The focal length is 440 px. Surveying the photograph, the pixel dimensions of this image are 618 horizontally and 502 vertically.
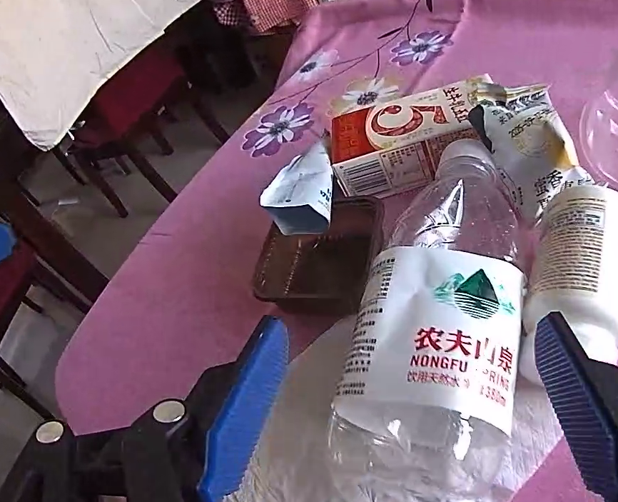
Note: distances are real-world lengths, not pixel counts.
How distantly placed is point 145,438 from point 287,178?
18.4 centimetres

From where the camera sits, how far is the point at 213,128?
1861mm

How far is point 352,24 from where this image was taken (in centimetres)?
47.0

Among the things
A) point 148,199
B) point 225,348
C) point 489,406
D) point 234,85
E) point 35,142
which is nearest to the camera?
point 489,406

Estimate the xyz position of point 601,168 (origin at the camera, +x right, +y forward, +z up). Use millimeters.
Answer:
(169, 213, 47)

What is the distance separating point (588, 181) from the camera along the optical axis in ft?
0.639

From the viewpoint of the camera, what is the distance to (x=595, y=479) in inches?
2.35

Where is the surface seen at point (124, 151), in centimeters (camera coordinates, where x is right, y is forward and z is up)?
(-72.1, 156.2, 35.6)

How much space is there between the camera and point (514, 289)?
158 mm

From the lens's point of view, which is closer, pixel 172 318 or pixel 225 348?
pixel 225 348

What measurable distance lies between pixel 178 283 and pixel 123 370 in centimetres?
7.7

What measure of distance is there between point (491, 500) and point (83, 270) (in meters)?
1.595

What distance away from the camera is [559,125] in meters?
0.189

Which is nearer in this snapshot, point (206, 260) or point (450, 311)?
point (450, 311)

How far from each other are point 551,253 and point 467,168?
0.228 ft

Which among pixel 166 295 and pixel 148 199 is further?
pixel 148 199

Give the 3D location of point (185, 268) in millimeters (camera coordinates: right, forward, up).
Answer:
(-93, 324, -14)

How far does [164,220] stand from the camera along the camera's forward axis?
38.0 centimetres

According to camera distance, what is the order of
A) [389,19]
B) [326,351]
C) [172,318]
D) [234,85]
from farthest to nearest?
[234,85] > [389,19] > [172,318] > [326,351]

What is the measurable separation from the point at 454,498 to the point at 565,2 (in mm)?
411

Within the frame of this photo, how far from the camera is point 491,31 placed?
13.80 inches

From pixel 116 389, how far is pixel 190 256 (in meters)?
0.115

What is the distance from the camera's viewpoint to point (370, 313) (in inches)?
6.50
